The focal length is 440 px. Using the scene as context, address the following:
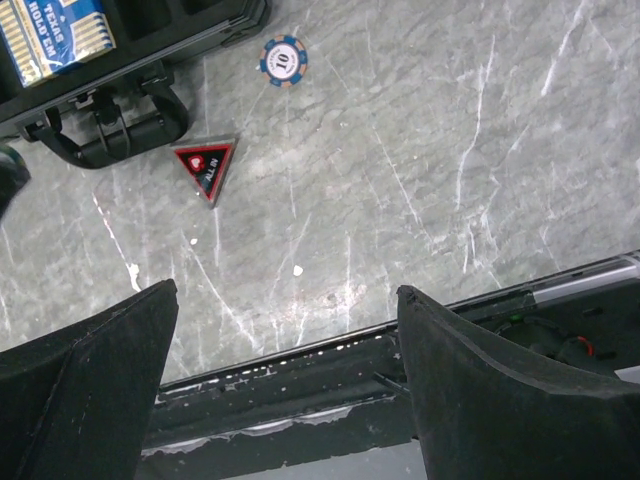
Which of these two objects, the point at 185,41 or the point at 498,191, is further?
the point at 498,191

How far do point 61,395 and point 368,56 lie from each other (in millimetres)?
332

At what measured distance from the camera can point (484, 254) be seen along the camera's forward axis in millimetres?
368

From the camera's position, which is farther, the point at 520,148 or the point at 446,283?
the point at 446,283

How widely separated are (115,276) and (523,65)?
16.60 inches

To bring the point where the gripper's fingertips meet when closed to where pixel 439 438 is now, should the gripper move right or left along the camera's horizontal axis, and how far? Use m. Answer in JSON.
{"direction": "right", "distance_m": 0.041}

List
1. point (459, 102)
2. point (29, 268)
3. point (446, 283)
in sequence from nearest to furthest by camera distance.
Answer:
point (459, 102), point (446, 283), point (29, 268)

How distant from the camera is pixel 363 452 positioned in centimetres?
43.7

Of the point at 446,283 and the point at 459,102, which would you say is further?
the point at 446,283

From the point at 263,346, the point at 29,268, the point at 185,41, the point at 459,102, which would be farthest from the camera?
the point at 29,268

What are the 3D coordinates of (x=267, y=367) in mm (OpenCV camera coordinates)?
(-54, 129, 437)

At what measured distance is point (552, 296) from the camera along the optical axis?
1.198ft

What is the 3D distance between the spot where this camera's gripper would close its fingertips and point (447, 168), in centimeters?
24.9

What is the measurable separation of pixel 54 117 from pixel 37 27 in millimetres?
73

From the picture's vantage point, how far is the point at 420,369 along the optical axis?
0.12 meters

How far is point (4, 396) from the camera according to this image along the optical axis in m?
0.06

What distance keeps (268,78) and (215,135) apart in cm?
7.0

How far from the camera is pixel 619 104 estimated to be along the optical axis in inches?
12.70

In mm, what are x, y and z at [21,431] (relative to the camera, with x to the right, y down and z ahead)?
(-48, 31, 67)

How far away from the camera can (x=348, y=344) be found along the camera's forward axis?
0.41m

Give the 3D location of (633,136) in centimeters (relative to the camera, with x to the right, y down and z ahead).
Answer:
(23.0, -7.6, 32.6)

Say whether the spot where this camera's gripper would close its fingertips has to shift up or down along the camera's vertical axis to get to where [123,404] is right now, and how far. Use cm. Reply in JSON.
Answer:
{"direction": "down", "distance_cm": 2.3}

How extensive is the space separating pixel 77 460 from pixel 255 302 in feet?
1.11

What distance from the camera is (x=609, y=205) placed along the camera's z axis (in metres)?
0.34

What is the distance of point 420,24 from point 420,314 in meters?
0.29

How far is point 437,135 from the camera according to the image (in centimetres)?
35.2

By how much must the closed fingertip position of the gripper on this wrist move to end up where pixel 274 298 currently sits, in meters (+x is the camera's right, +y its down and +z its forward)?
(-0.032, 0.038, 0.268)
